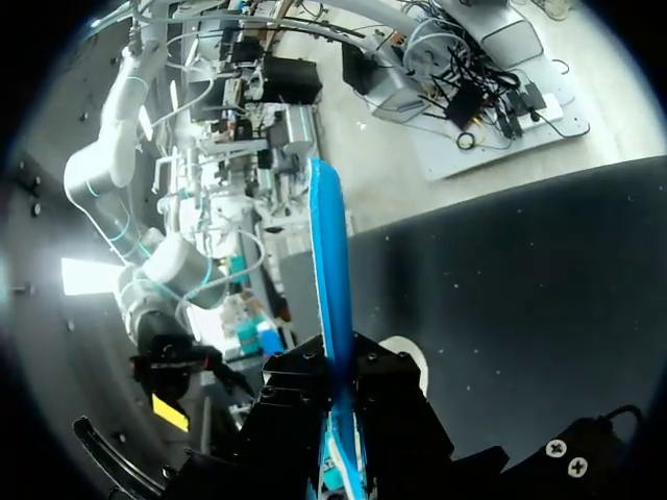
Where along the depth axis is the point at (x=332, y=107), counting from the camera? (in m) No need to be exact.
Its depth is about 1.5 m.
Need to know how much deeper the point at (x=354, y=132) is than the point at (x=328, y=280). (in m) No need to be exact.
The point at (x=354, y=132) sits 1.3 m further back.
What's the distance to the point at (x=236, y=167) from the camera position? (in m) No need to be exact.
Looks like 3.1 m.
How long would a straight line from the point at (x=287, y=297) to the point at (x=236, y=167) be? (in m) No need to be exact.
Looks like 3.2 m.
